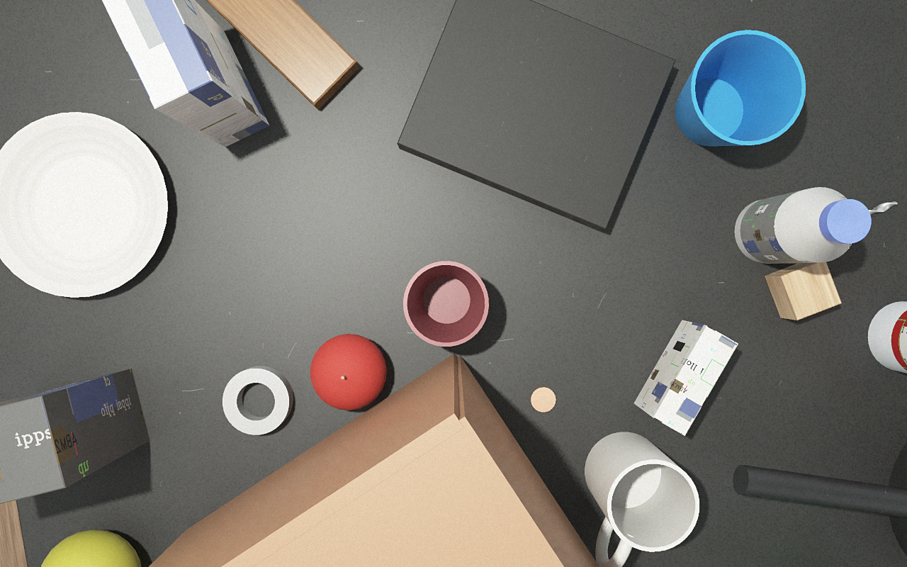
1. Tell me how far into the scene the bottle at [801, 227] sits, measured from the camera.
623 mm
2. Find the depth of the box at [536, 105].
713 mm
3. Camera distance of the spot at [15, 507]?
1413 mm
